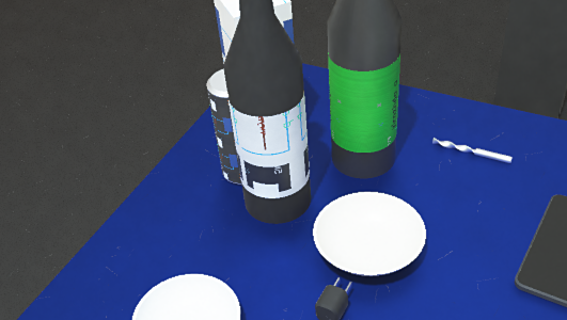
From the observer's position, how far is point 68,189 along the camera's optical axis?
1.914m

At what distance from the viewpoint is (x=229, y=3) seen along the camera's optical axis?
75.6 cm

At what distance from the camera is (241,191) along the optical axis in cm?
80.9

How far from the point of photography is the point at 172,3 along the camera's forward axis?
2.655 metres

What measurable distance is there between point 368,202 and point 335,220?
4.2cm

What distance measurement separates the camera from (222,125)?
759mm

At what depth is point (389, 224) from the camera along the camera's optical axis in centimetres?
74.5

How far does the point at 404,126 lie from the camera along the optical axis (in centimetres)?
87.6

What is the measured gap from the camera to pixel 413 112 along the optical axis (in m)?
0.895

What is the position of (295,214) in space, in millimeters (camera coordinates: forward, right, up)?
(765, 13, -61)

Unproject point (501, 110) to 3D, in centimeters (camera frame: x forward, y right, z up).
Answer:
(88.5, 27.6, 6.3)

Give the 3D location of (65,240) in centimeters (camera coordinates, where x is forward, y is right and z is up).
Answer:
(176.9, -55.7, -20.6)

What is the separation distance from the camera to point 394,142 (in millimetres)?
801
